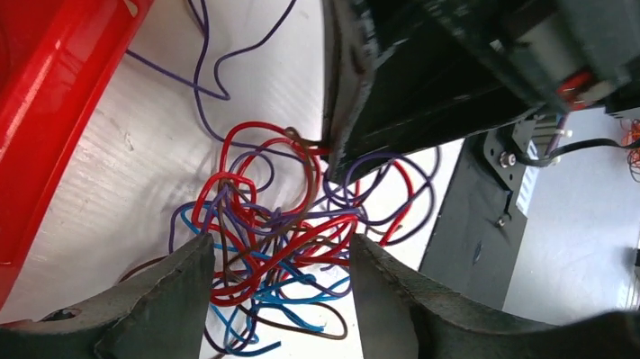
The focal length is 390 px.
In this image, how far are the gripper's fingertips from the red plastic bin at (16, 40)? about 4.7 in
